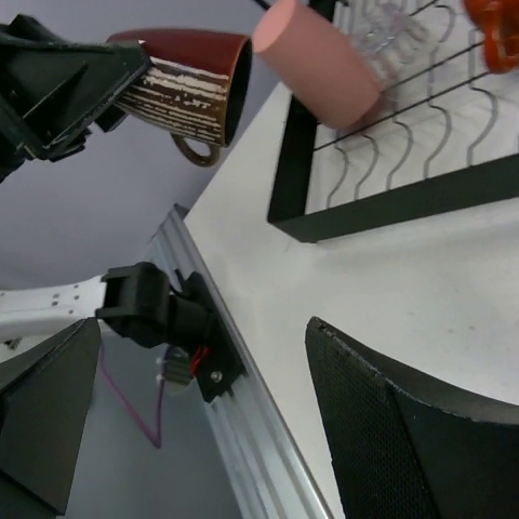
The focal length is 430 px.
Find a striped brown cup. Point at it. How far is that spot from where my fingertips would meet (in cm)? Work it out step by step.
Where the fingertips would meet: pixel (200, 317), depth ≈ 14.9 cm
Striped brown cup: pixel (191, 92), depth ≈ 22.1 cm
Ahead = object depth − fingertip depth = 22.1 − 14.9 = 7.2 cm
Right of the fingertips ≈ -0.5 cm
Down from the fingertips ≈ -10.9 cm
Straight-line distance = √(ahead² + right² + down²) = √(7.2² + (-0.5)² + (-10.9)²) = 13.1 cm
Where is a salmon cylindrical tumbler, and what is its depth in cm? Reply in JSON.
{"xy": [311, 56], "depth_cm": 40.9}
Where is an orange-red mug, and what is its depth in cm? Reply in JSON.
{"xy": [509, 22], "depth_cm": 31.3}
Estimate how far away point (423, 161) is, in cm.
39.8
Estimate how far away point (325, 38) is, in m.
0.398
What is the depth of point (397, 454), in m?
0.078
